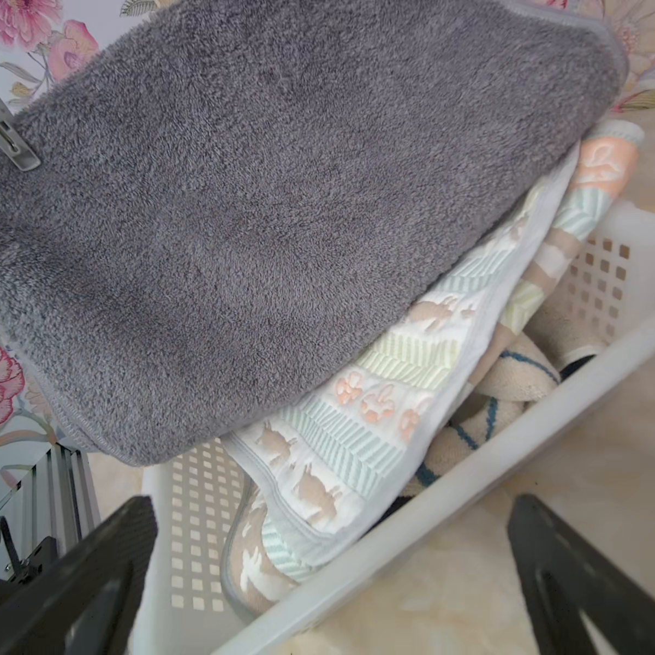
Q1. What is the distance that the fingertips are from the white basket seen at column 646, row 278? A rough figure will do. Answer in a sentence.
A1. From the fingertips, the distance to the white basket comes to 21 cm.

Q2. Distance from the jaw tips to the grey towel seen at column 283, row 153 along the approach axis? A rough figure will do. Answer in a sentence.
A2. To be level with the grey towel, the gripper must still advance 18 cm.

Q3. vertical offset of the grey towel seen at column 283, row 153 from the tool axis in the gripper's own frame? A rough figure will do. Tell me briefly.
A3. Go 7 cm up.

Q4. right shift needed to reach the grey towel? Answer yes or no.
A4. no

